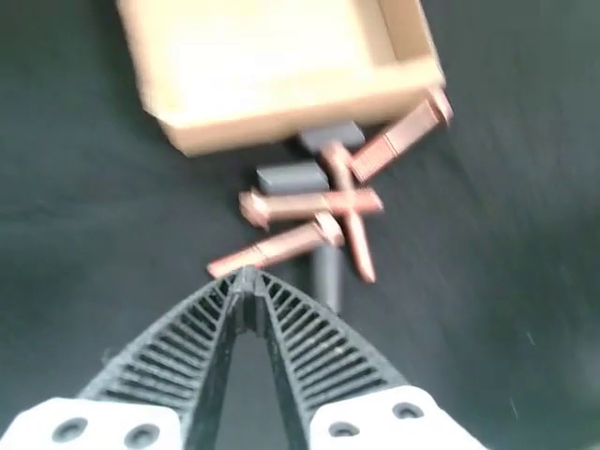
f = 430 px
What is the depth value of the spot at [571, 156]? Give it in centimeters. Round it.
27 centimeters
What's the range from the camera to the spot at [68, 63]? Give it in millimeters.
269 millimeters
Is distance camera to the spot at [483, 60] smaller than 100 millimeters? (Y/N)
N
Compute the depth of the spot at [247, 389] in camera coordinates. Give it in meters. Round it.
0.23 meters
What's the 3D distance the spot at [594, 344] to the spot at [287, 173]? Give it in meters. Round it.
0.20 meters
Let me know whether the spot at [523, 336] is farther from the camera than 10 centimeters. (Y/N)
Y
